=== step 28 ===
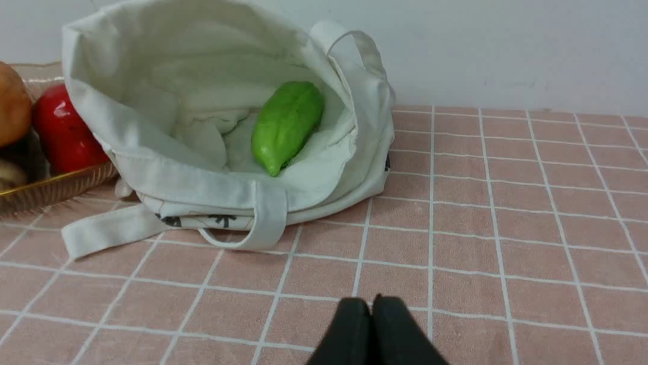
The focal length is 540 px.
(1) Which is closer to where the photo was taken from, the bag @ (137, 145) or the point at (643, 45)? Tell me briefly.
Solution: Should be the bag @ (137, 145).
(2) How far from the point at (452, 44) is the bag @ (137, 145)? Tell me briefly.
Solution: Somewhere around 319 millimeters.
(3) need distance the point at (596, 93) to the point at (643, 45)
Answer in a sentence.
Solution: It's about 59 millimeters.
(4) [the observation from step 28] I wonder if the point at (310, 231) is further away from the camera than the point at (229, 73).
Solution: no
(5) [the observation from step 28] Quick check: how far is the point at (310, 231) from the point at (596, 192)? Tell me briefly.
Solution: ~234 millimeters
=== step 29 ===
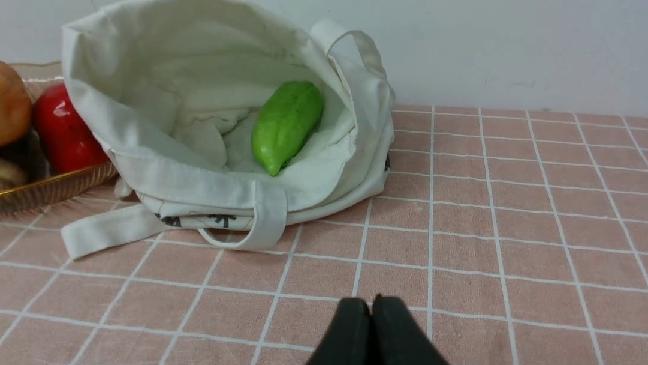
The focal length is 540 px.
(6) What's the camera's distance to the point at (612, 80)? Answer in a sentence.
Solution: The camera is 529 millimeters from the point at (612, 80).
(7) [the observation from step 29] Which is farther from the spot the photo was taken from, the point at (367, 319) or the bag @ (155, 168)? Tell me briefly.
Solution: Probably the bag @ (155, 168).
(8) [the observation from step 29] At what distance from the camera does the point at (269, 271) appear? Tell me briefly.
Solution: Close to 364 millimeters.
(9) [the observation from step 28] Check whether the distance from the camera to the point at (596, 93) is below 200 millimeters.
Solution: no
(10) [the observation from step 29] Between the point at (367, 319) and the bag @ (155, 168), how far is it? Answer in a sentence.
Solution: That's roughly 284 millimeters.
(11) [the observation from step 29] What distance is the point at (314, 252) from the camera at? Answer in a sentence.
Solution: The depth is 379 millimeters.
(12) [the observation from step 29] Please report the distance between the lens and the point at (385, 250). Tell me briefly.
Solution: Roughly 378 millimeters.
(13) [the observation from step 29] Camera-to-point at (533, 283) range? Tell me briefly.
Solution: About 347 millimeters from the camera.
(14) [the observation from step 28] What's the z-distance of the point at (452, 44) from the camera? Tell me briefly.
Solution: About 531 millimeters.
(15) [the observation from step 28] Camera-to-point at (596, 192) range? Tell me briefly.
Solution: Close to 432 millimeters.
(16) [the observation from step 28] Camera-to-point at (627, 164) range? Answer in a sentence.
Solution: That's 468 millimeters.
